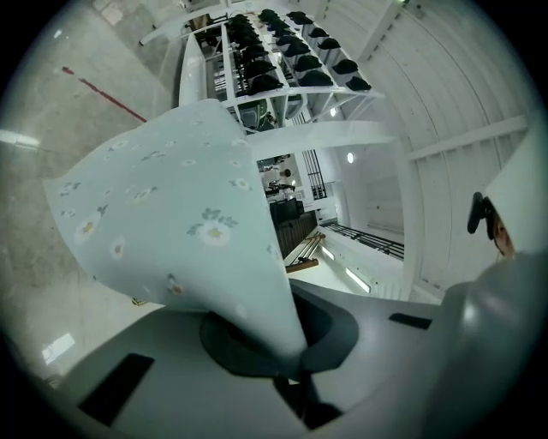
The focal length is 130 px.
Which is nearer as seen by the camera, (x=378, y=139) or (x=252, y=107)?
(x=252, y=107)

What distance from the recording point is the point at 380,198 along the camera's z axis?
5316 mm

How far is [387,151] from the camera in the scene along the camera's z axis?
4086mm

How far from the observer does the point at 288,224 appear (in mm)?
3013

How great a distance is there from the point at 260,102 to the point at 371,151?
6652 millimetres

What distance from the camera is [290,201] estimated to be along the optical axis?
2.97 m

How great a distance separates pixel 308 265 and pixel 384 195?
5232 millimetres

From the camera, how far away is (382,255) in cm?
252.0

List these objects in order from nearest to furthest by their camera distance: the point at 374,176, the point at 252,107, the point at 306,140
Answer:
1. the point at 252,107
2. the point at 306,140
3. the point at 374,176

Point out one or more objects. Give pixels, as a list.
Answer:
- tablecloth (171, 213)

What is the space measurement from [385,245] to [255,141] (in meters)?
4.36

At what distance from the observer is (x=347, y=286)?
11.381ft

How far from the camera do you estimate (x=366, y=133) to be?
119.6 cm

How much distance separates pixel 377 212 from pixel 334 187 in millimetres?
2780

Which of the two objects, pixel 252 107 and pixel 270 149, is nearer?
pixel 252 107

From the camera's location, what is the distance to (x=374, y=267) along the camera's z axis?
2.57m

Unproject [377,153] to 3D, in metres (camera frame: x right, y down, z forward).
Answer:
(4.777, -2.958, 4.660)

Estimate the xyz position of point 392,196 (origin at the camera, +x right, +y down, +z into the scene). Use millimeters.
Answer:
(5325, -920, 4551)
